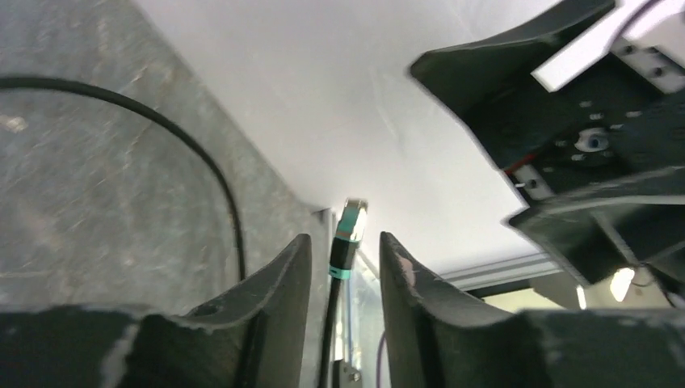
Distance between the point at column 570, row 71 and the point at column 462, row 52 please
(1) 268 millimeters
(2) 77 millimeters
(3) 143 millimeters
(1) 268 millimeters
what is distance of the point at column 560, row 234 to the camera
(1) 135 millimeters
(2) 249 millimeters
(3) 73 millimeters
(1) 135 millimeters
What's the range from the camera to the point at column 299, row 52?
(1) 553 millimeters
(2) 341 millimeters
(3) 896 millimeters
(4) 211 millimeters
(2) 341 millimeters
Based on this photo, what's the distance between the point at column 22, row 142 and the point at column 560, row 234?
(1) 477 millimeters
(2) 242 millimeters
(2) 242 millimeters
Give me the range from the camera to the point at column 570, row 71.
(1) 559 millimeters
(2) 233 millimeters
(3) 361 millimeters
(4) 865 millimeters
(3) 361 millimeters
What distance is the point at column 462, row 52 from the camera at?
(1) 89 millimeters
(2) 47 millimeters
(3) 168 millimeters
(4) 320 millimeters
(3) 168 millimeters
